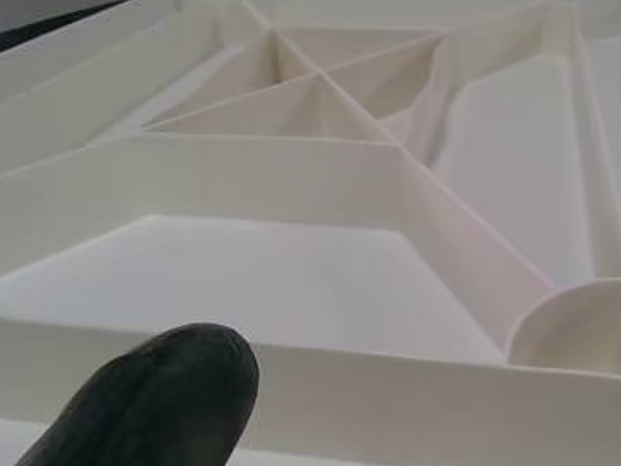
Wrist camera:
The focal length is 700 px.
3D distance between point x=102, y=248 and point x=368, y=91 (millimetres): 130
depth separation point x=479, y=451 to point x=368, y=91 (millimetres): 164
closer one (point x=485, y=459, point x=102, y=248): point x=485, y=459
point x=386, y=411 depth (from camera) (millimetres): 135
